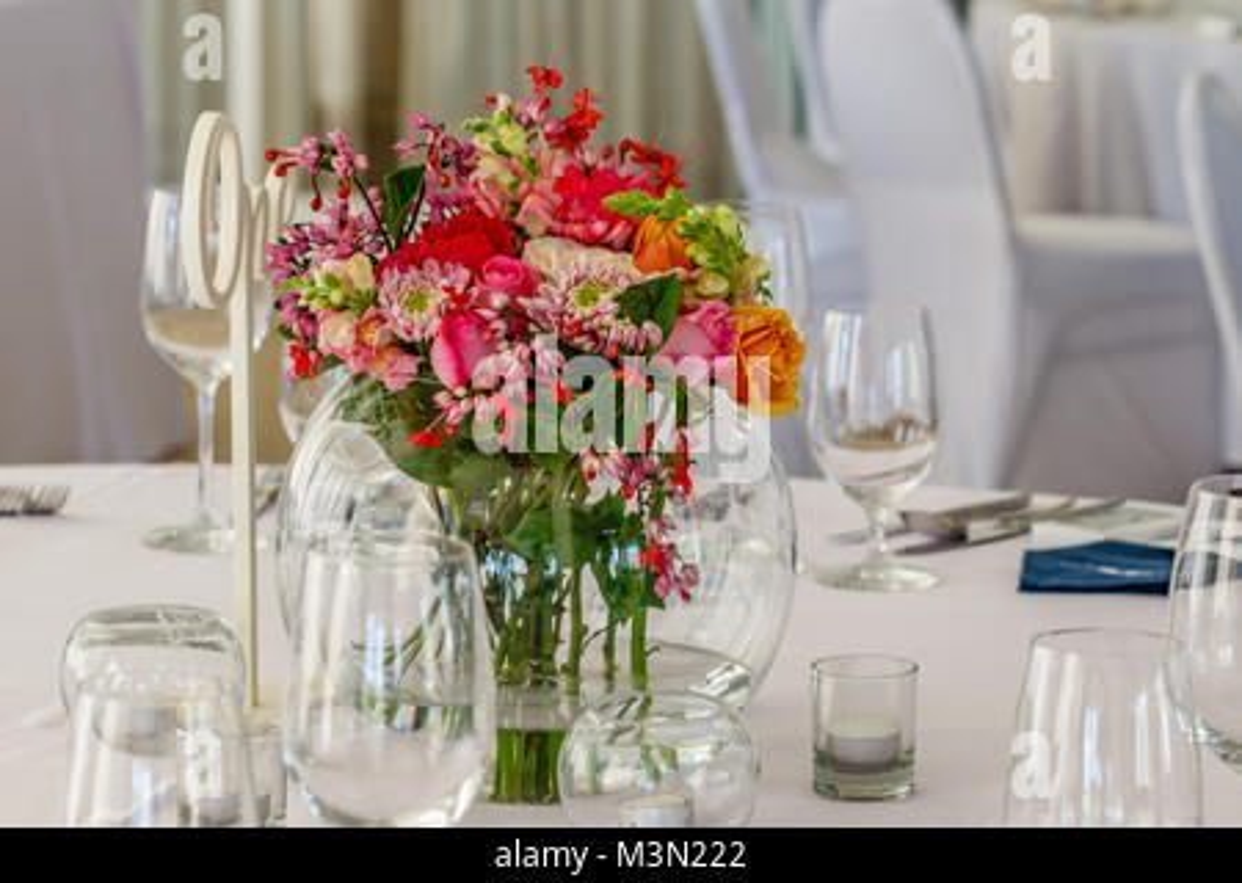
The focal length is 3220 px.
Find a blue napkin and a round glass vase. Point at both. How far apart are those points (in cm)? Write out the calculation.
Blue napkin: pixel (1099, 569), depth ≈ 190.9 cm
Round glass vase: pixel (553, 580), depth ≈ 148.5 cm
Difference in the image plane ≈ 31.5 cm
Depth difference = 190.9 − 148.5 = 42.4 cm
Distance = √(difference in the image plane² + depth difference²) = √(31.5² + 42.4²) = 52.8 cm
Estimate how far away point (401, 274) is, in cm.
147.5
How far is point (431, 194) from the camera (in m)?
1.531
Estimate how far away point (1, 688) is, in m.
1.684
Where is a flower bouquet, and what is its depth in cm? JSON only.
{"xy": [534, 365], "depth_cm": 145.0}
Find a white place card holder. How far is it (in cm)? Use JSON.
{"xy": [233, 288], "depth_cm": 157.0}
